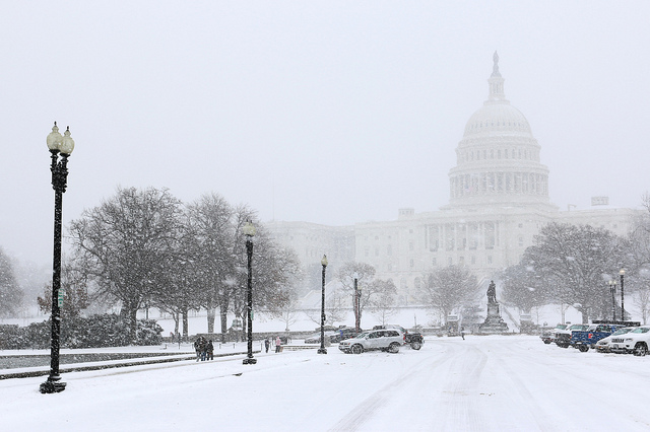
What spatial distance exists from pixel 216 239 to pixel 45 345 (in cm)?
1603

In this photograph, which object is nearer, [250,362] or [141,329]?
[250,362]

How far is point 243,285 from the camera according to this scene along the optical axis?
214 feet

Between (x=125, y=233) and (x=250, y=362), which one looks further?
(x=125, y=233)

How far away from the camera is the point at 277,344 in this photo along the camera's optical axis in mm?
49594

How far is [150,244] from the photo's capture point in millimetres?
57688

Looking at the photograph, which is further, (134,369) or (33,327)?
(33,327)

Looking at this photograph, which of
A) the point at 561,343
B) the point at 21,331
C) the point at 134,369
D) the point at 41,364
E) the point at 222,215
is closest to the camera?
the point at 134,369

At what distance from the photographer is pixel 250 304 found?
3366 cm

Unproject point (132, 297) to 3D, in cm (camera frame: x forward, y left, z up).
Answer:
(5519, 1315, -558)

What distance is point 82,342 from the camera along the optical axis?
2131 inches

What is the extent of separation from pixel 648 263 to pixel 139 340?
49.5 m

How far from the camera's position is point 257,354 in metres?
44.8

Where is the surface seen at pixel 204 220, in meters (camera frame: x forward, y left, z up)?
(70.88, 10.56, -0.40)

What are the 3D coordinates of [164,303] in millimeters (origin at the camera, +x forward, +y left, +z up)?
(55969, 11152, -6086)

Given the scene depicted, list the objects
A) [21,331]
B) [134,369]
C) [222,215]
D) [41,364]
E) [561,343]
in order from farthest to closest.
[222,215] → [21,331] → [561,343] → [41,364] → [134,369]

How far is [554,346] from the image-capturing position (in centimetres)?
5231

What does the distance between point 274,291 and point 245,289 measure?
2649 mm

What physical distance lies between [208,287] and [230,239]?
277 inches

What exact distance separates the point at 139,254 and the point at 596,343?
99.5 ft

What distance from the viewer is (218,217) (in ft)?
225

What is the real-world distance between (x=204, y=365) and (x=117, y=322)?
2622 cm

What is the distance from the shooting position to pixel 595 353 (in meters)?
41.5
